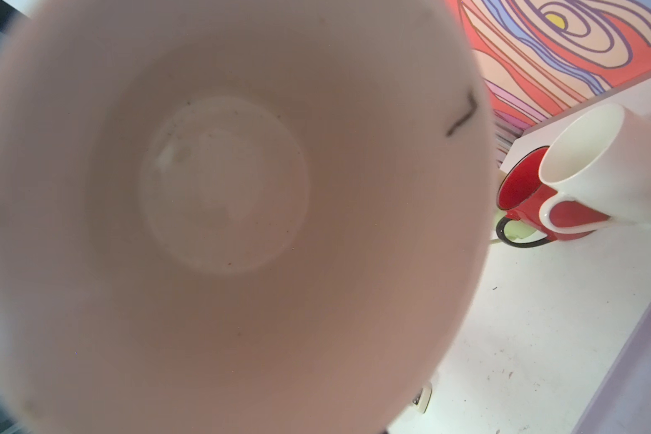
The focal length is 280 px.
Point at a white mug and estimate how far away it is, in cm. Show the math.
Position in the image: (617, 165)
Edges: (614, 103), (627, 223)
Apparent span = sqrt((627 - 614)^2 + (223 - 103)^2) = 121 px
Real span: about 11.1 cm
Distance = focal length * real span / apparent span = 280 * 11.1 / 121 = 25.7 cm
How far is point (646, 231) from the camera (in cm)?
27.9
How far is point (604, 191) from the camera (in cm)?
25.6
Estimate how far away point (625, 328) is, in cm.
25.3
